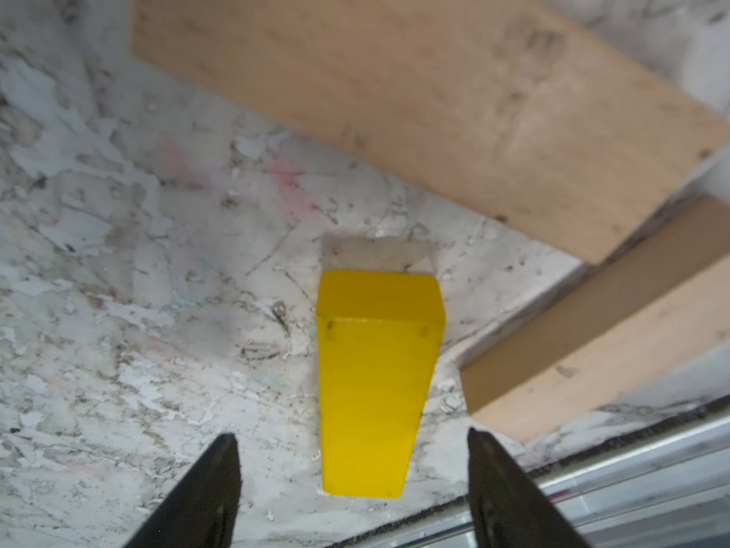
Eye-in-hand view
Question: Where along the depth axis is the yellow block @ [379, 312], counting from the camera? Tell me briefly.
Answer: Somewhere near 8.4cm.

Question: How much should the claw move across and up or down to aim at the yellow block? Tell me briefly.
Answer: Shift it 0.8cm right and 3.8cm up.

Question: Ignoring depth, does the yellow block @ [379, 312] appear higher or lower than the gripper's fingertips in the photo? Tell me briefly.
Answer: The yellow block @ [379, 312] is higher in the photo.

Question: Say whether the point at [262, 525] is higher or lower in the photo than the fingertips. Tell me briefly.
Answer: In the photo, the point at [262, 525] appears lower than the fingertips.

